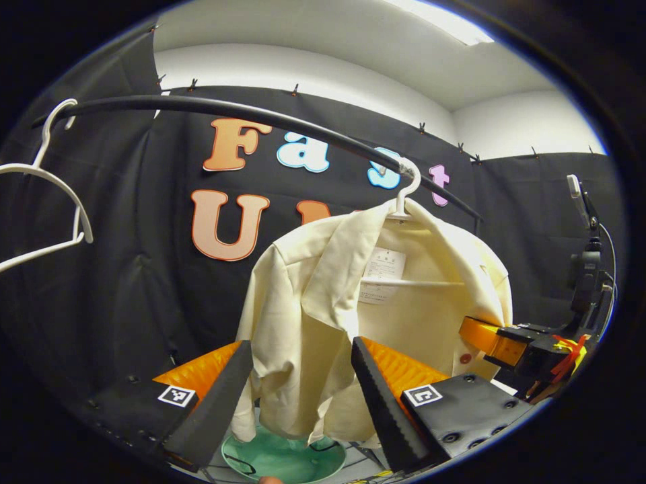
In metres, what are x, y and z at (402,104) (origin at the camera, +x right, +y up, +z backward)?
(0.518, 0.963, -1.014)

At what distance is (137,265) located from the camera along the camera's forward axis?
0.631 metres

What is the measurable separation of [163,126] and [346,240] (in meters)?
1.046

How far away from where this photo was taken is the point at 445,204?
947 millimetres

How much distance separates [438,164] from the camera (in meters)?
0.969

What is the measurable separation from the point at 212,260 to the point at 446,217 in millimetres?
1097

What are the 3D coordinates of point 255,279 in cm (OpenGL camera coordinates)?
(-9.4, -6.0, -28.8)

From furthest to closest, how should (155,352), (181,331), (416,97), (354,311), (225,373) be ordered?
(416,97) > (181,331) > (155,352) > (354,311) > (225,373)

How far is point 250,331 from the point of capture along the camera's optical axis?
0.898 ft

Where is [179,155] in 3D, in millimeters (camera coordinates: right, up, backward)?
(-613, 436, -713)

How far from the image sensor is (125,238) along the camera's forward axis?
1.847ft

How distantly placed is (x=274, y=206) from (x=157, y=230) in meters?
0.526

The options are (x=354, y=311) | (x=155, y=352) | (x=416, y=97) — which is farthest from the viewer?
(x=416, y=97)

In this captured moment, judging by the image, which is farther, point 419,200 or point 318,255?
point 419,200

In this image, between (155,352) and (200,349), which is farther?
(200,349)

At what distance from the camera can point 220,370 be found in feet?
0.284

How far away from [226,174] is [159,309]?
0.745 meters

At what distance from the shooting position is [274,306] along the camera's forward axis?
258mm

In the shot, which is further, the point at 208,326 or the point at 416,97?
the point at 416,97

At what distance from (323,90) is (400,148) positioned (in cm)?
56.2

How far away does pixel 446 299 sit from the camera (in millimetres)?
223

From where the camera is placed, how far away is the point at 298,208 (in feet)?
2.631

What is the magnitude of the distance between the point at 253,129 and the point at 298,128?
77.0 centimetres
